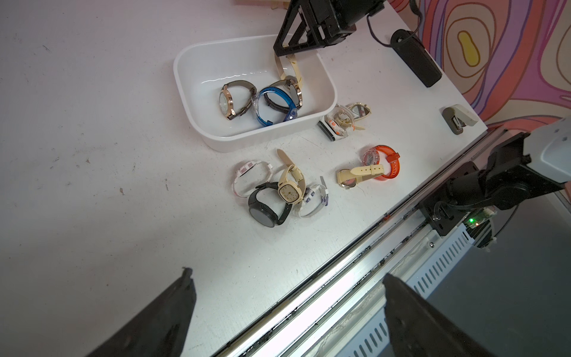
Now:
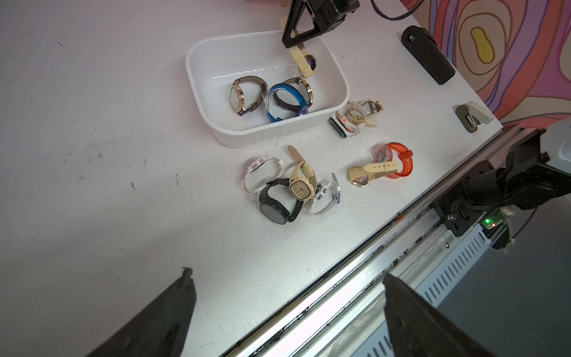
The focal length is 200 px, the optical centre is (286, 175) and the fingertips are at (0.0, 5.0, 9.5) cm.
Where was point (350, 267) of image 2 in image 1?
[338, 268]
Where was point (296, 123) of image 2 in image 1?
[285, 127]
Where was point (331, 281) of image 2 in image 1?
[320, 282]
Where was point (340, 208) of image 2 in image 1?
[328, 210]
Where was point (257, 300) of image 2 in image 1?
[246, 302]
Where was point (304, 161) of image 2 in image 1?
[293, 164]
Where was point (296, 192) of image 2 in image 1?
[285, 195]
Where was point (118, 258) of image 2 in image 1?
[107, 264]
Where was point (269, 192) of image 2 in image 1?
[258, 196]
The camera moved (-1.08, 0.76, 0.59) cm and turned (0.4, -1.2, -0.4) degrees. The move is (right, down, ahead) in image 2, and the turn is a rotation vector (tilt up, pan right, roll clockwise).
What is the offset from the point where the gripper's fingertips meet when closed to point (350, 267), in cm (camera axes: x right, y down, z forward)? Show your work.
Same point in image 1: (338, 268)
Lens distortion: small
With the camera's turn undone = (338, 268) rotated by (-0.4, 1.2, 0.4) degrees = (342, 271)
Parallax in x = 342 - 350 = -8 px, too small to triangulate
Depth by eye: about 30.7 cm
Right of the camera: about 9.9 cm
Down from the camera: about 13.3 cm
Offset = (right, down, depth) - fingertips = (9.9, 13.3, 30.7) - (0.0, 5.0, 9.5) = (9.9, 8.3, 21.2) cm
Between the fingers? no
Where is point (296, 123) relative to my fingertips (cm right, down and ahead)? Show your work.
Same point in image 1: (285, 127)
Lens distortion: small
With the camera's turn undone = (285, 127) rotated by (-0.4, 1.2, 0.4) degrees = (290, 128)
Parallax in x = 290 - 296 = -6 px, too small to triangulate
Depth by eye: about 30.6 cm
Right of the camera: about 1.6 cm
Down from the camera: about -7.5 cm
Offset = (right, down, depth) - fingertips = (1.6, -7.5, 30.6) - (0.0, 5.0, 9.5) = (1.6, -12.5, 21.1) cm
Between the fingers? no
